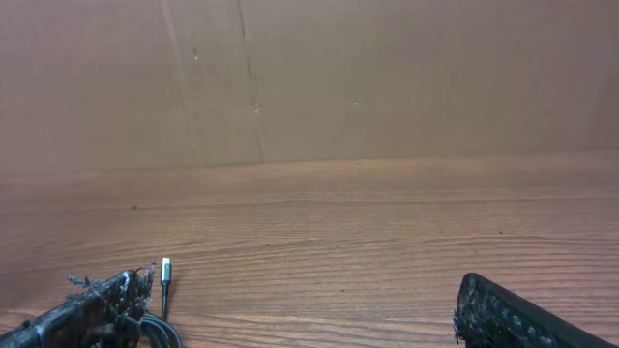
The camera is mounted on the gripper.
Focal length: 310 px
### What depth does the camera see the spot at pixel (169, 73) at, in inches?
roughly 24 in

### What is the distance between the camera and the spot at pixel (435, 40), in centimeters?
roughly 53 cm

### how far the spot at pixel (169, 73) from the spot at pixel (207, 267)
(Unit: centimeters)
roughly 40 cm

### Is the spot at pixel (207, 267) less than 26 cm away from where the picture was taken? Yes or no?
no

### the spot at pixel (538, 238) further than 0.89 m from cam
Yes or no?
no

